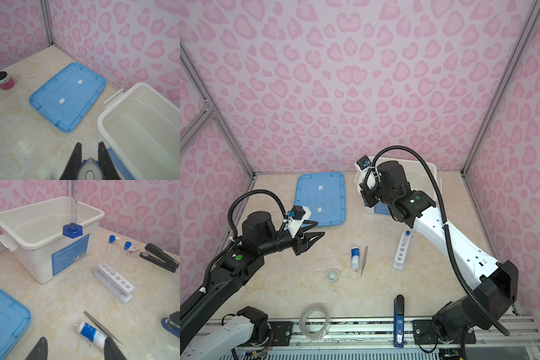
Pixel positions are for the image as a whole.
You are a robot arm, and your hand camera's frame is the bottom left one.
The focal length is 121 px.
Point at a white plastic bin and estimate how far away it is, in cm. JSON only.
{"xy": [35, 266], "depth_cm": 36.3}
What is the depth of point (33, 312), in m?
0.366
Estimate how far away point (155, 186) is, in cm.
55.6
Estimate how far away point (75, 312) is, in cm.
37.0
